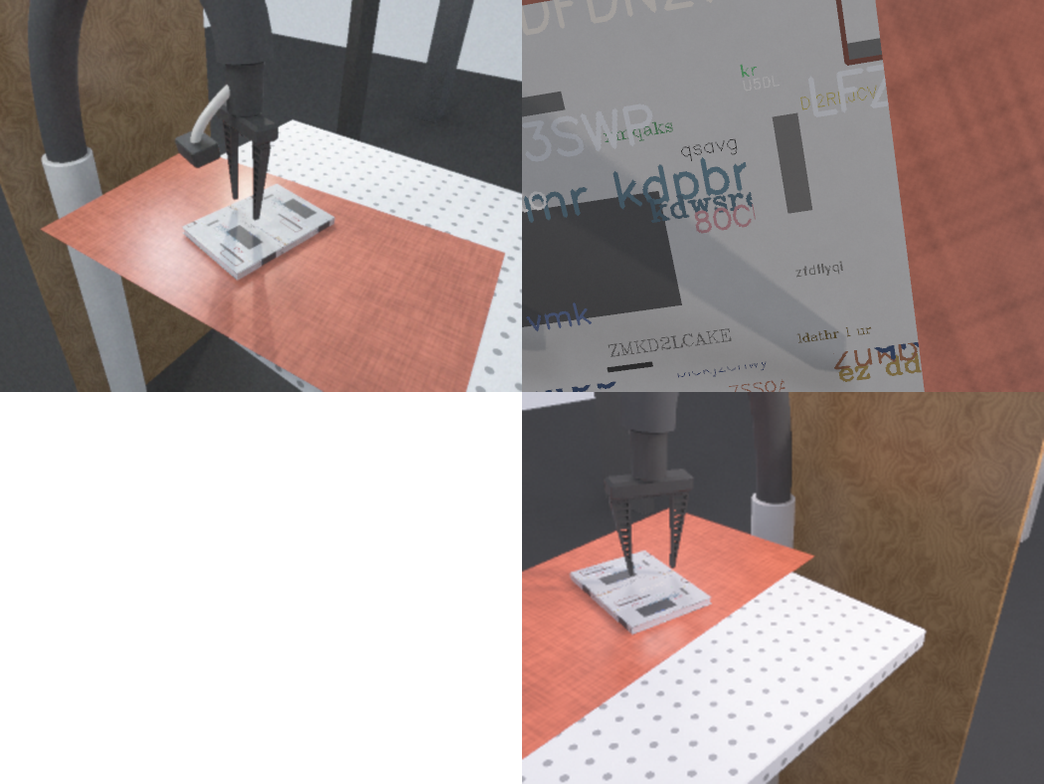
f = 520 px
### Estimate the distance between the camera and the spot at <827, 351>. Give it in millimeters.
118 mm

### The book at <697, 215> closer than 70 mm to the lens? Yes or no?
no

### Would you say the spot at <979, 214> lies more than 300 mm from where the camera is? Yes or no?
no

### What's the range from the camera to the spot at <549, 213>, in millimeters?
117 mm

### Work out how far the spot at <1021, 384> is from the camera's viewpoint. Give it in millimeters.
128 mm

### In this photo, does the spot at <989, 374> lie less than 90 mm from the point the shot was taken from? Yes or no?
no

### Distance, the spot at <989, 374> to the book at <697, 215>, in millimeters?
83 mm

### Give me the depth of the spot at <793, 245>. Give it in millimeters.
114 mm

